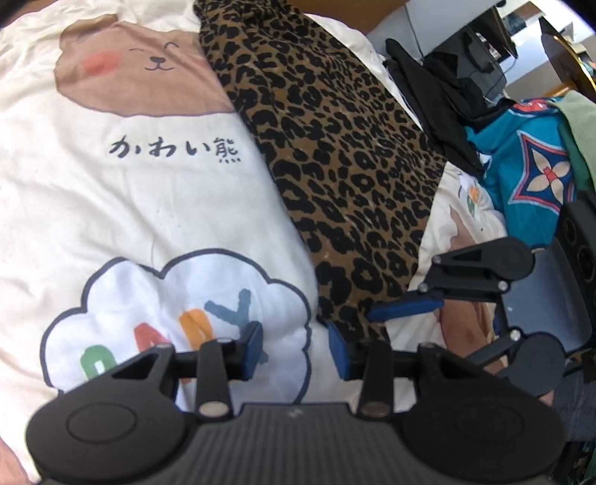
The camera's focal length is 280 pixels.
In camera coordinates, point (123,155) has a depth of 168 millimetres.
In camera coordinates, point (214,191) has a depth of 202 millimetres.
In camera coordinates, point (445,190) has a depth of 378 millimetres.
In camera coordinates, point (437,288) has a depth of 212 millimetres.
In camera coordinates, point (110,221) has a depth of 153 millimetres.
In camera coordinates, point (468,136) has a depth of 548 millimetres.
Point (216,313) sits 172 millimetres from the camera.
